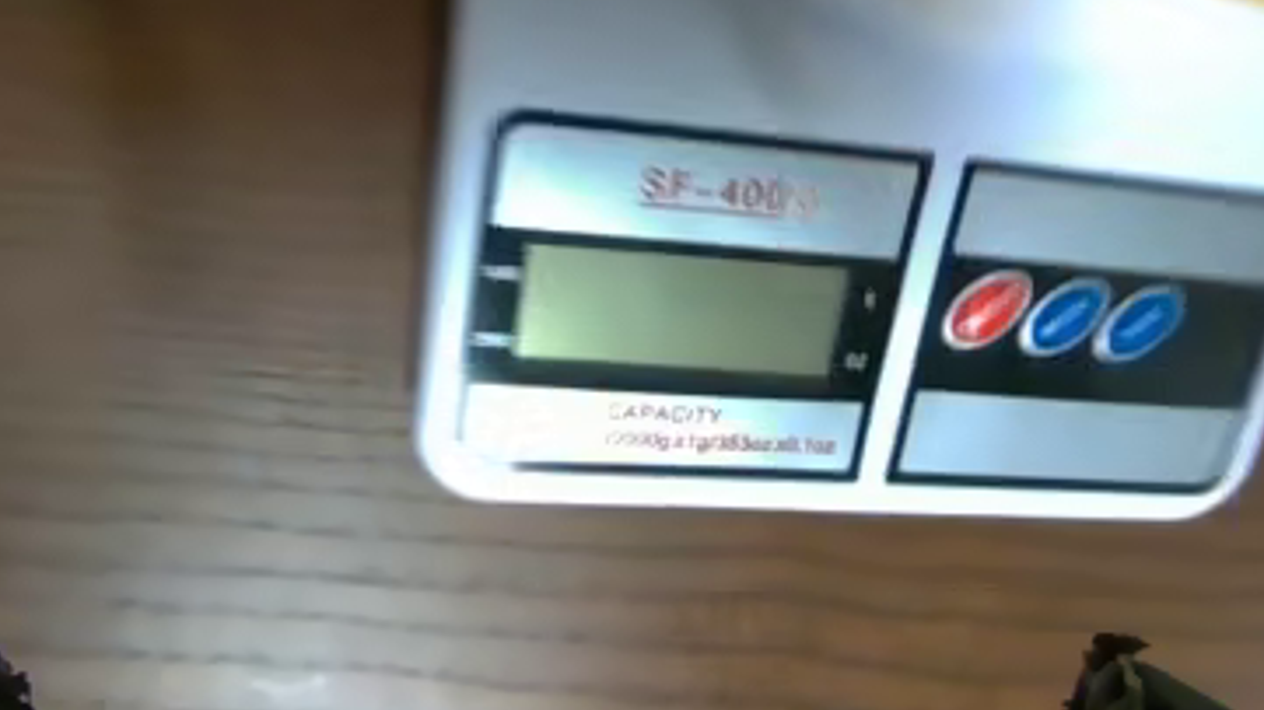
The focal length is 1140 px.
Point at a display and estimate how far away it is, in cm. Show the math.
Location: (674, 309)
Endpoints: (521, 300), (839, 322)
Apparent span = sqrt((839 - 521)^2 + (322 - 300)^2) = 319 px
True span ≈ 5.1 cm
Depth = focal length * true span / apparent span = 1140 * 5.1 / 319 = 18.2 cm
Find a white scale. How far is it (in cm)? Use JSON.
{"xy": [898, 176], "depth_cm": 17.3}
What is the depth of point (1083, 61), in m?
0.174
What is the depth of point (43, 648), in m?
0.184
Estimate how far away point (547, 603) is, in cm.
20.1
